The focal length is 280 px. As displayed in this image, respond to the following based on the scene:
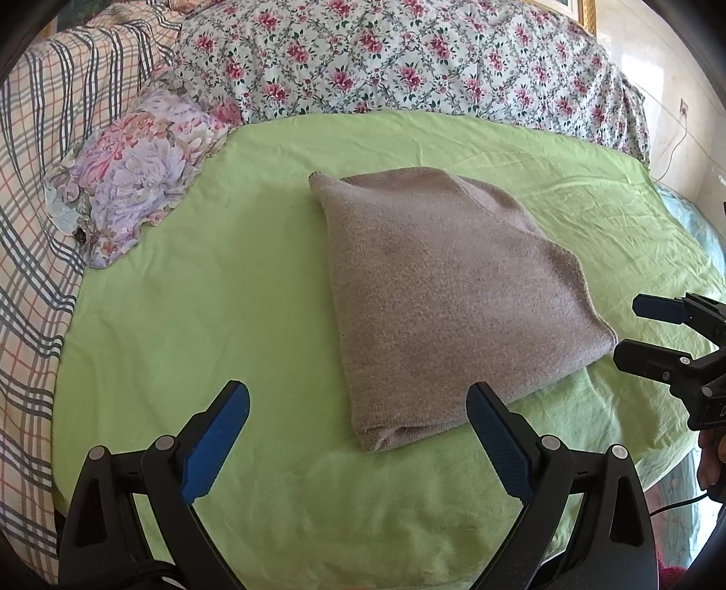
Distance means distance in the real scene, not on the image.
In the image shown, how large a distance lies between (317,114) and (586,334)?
2.071 ft

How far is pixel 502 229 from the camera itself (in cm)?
24.4

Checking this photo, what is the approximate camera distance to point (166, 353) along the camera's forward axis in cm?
22.3

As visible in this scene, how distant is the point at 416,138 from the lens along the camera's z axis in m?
0.487

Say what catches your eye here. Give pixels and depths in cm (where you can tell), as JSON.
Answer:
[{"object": "floor cable", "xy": [676, 145]}, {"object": "plaid cover", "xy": [36, 182]}, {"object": "green sheet", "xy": [218, 282], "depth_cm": 28.3}, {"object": "rose-print cover", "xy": [409, 59]}, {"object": "taupe knit sweater", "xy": [445, 295], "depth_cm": 19.5}]

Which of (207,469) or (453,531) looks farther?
(453,531)

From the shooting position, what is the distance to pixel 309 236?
12.91 inches

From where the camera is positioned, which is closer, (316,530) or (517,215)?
(316,530)

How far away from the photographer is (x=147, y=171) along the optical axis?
1.188ft

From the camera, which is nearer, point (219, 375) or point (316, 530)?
point (316, 530)

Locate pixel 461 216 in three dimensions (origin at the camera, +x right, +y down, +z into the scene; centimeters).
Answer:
(10.1, -8.7, 25.3)

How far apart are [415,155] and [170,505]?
54.0cm

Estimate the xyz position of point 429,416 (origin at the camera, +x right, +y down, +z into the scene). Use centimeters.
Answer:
(4.3, 6.8, 15.8)

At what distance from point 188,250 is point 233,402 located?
0.313 meters

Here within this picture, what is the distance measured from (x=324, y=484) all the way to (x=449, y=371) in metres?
0.113

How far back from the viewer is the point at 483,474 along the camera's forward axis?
15.2 centimetres

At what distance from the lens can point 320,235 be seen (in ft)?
1.073

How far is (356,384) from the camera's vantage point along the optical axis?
0.585ft
